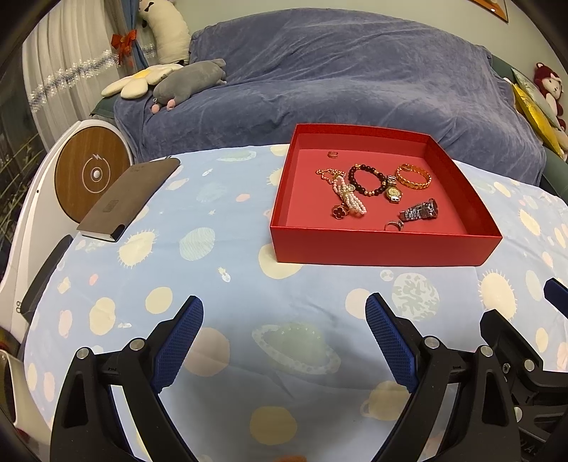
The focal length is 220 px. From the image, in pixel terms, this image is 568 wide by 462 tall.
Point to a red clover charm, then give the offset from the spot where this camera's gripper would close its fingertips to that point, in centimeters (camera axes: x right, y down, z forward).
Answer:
(338, 212), offset (6.1, -6.5, 11.3)

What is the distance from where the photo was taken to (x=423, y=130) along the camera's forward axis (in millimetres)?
614

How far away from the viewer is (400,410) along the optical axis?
0.111 m

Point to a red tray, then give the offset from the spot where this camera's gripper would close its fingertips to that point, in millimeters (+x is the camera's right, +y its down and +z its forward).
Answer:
[383,248], offset (86, -26, 49)

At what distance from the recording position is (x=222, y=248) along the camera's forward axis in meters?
0.234

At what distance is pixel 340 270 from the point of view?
0.663 feet

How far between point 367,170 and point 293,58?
39.13 inches

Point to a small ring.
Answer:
(333,154)

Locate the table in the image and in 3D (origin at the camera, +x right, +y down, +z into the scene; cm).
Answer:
[231, 284], at (-5.2, 4.3, 20.3)

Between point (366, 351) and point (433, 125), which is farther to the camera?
point (433, 125)

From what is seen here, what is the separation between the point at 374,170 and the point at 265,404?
31.8 cm

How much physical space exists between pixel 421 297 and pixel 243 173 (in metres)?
0.293

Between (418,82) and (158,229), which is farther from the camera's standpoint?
(418,82)

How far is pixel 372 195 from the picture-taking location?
0.874 feet

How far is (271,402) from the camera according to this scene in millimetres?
130

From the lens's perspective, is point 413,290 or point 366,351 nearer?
point 366,351

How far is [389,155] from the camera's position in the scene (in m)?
0.332

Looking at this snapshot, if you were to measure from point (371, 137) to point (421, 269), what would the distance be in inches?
9.49

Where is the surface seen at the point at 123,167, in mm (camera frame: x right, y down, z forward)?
(-789, -347, 812)

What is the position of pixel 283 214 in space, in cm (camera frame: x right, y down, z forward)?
(-0.2, -2.5, 22.7)

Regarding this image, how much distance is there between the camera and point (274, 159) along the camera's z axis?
1.144 ft
